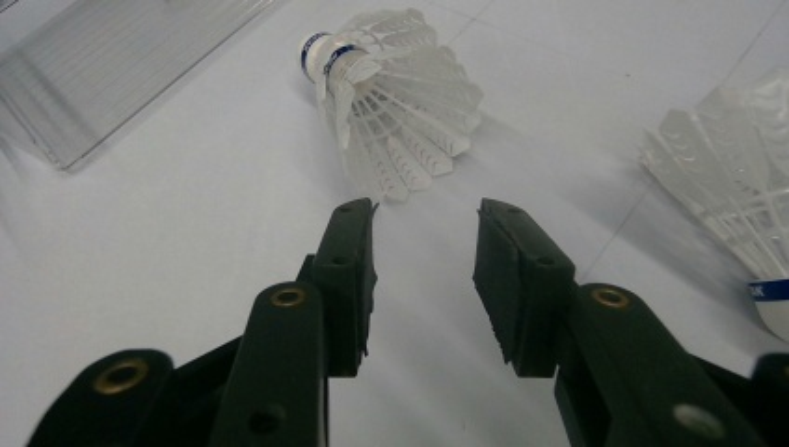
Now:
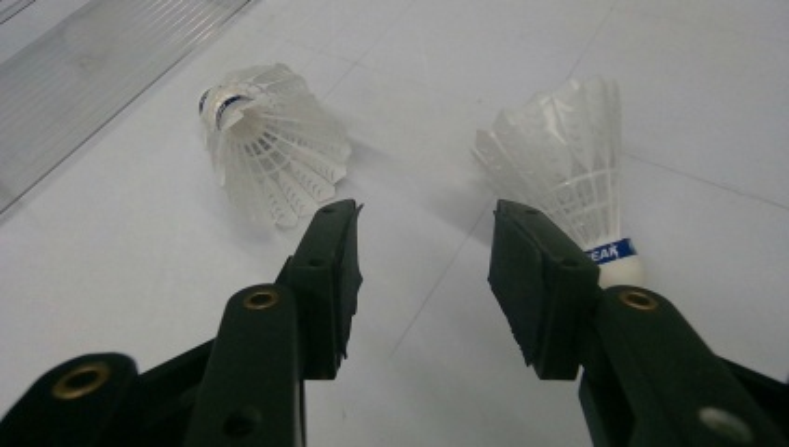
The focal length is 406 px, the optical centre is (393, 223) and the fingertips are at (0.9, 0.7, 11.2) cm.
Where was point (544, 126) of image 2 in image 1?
[778, 114]
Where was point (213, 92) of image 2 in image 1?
[320, 39]
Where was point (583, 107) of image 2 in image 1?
out of view
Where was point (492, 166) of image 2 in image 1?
[678, 156]
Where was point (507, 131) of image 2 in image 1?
[718, 115]
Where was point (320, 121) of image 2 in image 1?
[447, 83]
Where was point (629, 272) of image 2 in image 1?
out of view
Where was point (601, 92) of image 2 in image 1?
out of view
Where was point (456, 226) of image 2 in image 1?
[601, 221]
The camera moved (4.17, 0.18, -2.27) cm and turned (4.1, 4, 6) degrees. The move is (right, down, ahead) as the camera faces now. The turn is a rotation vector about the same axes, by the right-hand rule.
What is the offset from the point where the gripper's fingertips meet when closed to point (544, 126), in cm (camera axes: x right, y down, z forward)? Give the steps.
Match in image 1: (778, 114)
Lens distortion: small
Corrected for the turn = (778, 114) rotated by (-4.1, -4, -6) degrees = (710, 115)
Disparity in x = 710 - 544 = 166 px
Pixels from centre = 710 - 393 = 317 px
Depth = (focal length * move right - pixels from centre * move ahead) / disparity = (406 * 4.17 - 317 * (-2.27)) / 166 = (1693.02 - (-719.59)) / 166 = 2412.61 / 166 = 14.5 cm
Right of the camera = (x - centre x) * depth / focal length = (544 - 393) * 14.5 / 406 = 5.4 cm
Down from the camera = (y - centre y) * depth / focal length = (126 - 223) * 14.5 / 406 = -3.5 cm
Offset = (right, down, depth) - fingertips = (5.4, -3.5, 14.5) - (0.9, 0.7, 11.2) = (4.5, -4.2, 3.3) cm
Is that point where the fingertips would close? no
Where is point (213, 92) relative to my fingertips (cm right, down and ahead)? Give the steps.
Match in image 1: (320, 39)
Lens distortion: small
Corrected for the turn = (320, 39) rotated by (-4.1, -4, -6) degrees = (276, 80)
Disparity in x = 276 - 213 = 63 px
Pixels from centre = 276 - 393 = -117 px
Depth = (focal length * move right - pixels from centre * move ahead) / disparity = (406 * 4.17 - (-117) * (-2.27)) / 63 = (1693.02 - 265.59) / 63 = 1427.43 / 63 = 22.7 cm
Right of the camera = (x - centre x) * depth / focal length = (213 - 393) * 22.7 / 406 = -10.1 cm
Down from the camera = (y - centre y) * depth / focal length = (92 - 223) * 22.7 / 406 = -7.3 cm
Offset = (right, down, depth) - fingertips = (-10.1, -7.3, 22.7) - (0.9, 0.7, 11.2) = (-11.0, -8.0, 11.5) cm
Is that point where the fingertips would close? no
